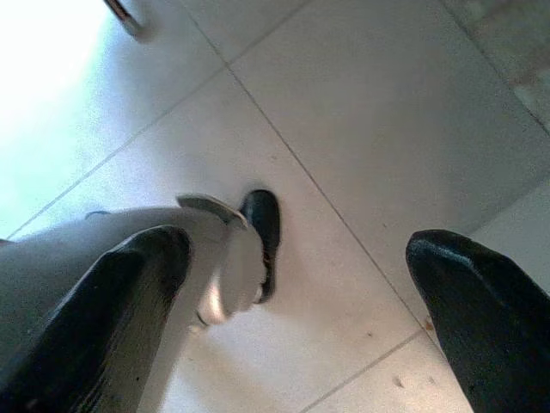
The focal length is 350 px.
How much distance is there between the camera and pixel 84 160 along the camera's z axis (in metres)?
0.638

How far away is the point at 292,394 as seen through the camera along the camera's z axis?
631mm

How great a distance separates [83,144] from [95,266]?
0.654 metres

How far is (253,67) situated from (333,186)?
0.822 ft

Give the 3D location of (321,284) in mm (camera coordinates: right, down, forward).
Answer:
(87, 144, 618)

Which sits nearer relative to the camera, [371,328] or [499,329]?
[499,329]

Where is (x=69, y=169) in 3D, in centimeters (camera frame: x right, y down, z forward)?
(-37.7, -6.2, 64.1)

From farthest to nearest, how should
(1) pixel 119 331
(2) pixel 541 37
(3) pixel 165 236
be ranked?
1. (2) pixel 541 37
2. (3) pixel 165 236
3. (1) pixel 119 331

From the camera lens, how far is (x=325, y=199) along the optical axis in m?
0.610

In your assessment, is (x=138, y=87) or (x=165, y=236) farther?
(x=138, y=87)

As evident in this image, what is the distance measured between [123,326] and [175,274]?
0.032m

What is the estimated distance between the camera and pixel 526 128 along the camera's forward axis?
1.924ft

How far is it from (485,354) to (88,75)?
0.722m

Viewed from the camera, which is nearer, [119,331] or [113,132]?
[119,331]

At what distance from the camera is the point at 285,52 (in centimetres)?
60.0

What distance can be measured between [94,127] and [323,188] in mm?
430

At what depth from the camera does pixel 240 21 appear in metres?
0.601

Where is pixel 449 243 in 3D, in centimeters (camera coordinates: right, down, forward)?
(4.2, 0.9, 8.3)

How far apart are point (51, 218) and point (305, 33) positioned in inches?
22.56

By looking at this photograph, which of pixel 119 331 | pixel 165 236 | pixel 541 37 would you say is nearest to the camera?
pixel 119 331

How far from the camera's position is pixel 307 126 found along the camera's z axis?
605 millimetres

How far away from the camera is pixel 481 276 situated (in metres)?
0.069

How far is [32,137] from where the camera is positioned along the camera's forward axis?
64.4 cm
